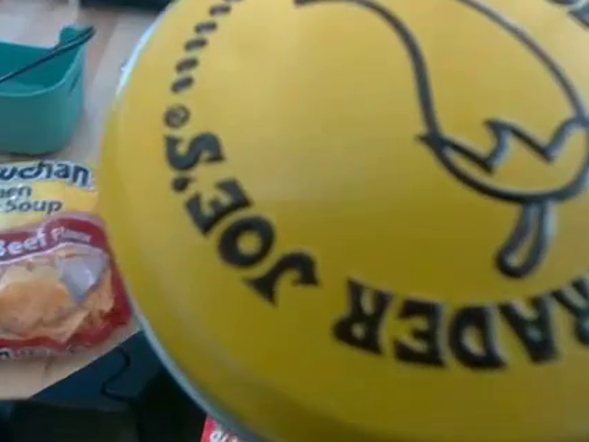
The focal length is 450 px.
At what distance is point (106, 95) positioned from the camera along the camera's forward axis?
1.299 ft

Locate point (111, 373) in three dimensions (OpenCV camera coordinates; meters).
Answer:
(-0.027, 0.022, 0.064)

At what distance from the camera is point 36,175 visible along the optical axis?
0.24 metres

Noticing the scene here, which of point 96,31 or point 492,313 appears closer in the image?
point 492,313

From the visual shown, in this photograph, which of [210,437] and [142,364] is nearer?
[142,364]

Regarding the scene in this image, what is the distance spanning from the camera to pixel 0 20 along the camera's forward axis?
447 millimetres

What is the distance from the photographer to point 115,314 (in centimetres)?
23.4

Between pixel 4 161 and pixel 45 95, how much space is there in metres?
0.07

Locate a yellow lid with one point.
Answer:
(416,214)

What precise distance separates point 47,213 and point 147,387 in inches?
7.98

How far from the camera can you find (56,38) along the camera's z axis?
0.44 m

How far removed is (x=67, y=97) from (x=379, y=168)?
0.34 meters

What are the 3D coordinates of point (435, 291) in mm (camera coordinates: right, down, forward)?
(8, 4, 27)

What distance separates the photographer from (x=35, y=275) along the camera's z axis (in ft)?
0.70

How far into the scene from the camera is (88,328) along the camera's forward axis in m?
0.22

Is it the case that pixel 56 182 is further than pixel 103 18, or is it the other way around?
pixel 103 18

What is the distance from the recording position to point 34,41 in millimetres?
433
